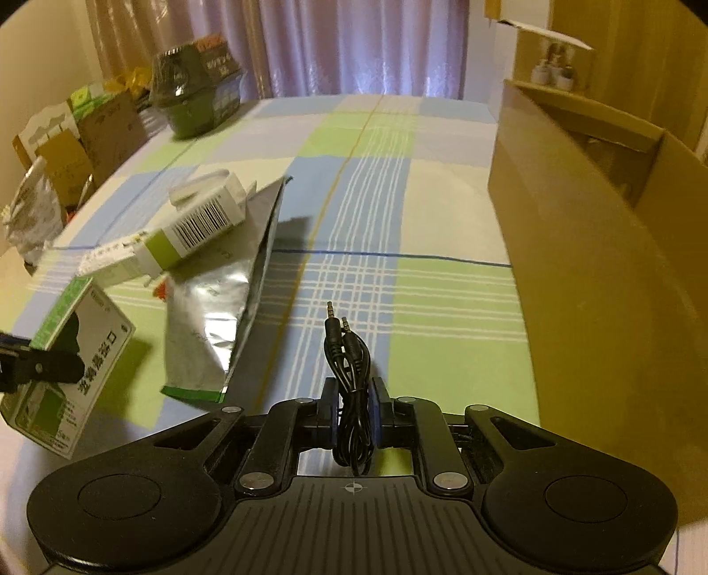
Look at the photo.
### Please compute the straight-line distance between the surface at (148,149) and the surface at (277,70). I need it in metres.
0.99

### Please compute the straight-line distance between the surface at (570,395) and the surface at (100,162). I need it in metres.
1.33

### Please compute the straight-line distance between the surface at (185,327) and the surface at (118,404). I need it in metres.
0.09

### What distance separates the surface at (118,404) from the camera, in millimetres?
191

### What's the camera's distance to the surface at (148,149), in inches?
19

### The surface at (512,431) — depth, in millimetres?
75

